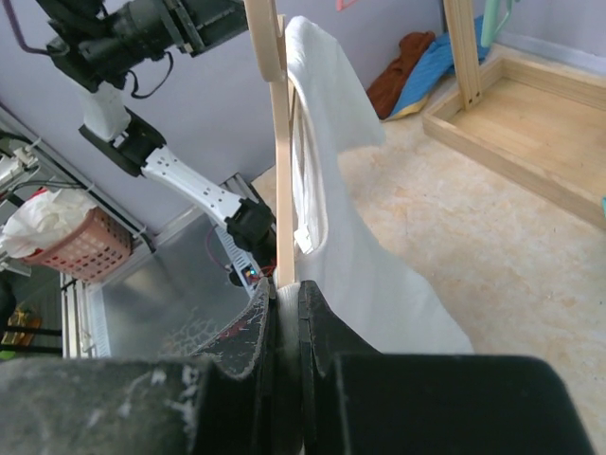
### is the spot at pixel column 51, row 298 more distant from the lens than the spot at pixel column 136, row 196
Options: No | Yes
Yes

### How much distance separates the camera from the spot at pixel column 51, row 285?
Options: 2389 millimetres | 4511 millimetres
2389 millimetres

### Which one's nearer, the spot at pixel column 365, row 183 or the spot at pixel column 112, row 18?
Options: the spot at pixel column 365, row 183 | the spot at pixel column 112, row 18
the spot at pixel column 112, row 18

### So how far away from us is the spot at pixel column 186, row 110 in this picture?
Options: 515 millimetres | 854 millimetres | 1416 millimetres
854 millimetres

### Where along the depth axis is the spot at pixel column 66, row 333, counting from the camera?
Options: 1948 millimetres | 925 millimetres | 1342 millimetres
925 millimetres

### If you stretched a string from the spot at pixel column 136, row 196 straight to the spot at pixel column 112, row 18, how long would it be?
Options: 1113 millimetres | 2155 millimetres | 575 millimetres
575 millimetres

